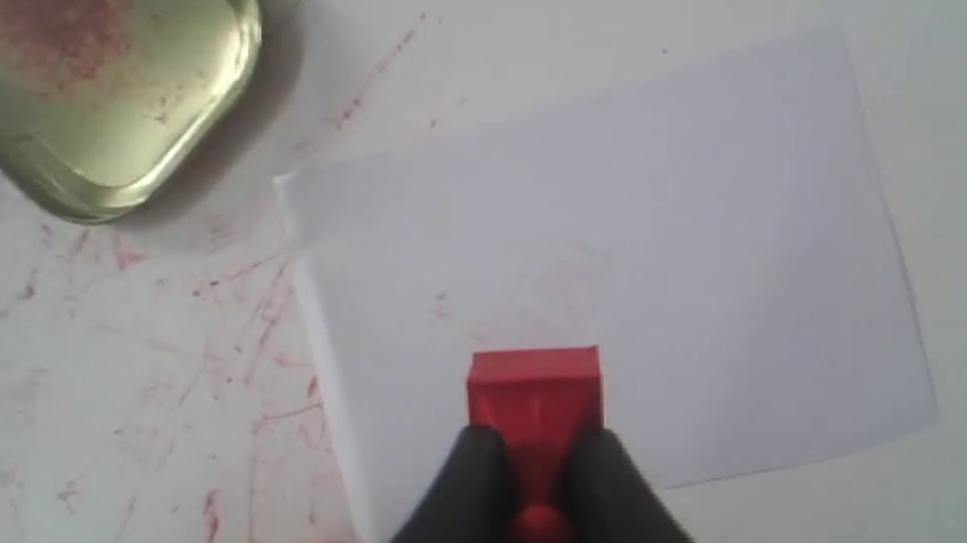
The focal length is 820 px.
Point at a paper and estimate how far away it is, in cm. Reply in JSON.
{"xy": [689, 222], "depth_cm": 22.2}
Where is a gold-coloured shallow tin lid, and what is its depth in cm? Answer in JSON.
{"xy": [130, 42], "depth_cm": 23.3}
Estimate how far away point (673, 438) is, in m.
0.219
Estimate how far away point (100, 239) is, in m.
0.233
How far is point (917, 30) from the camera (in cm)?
21.8
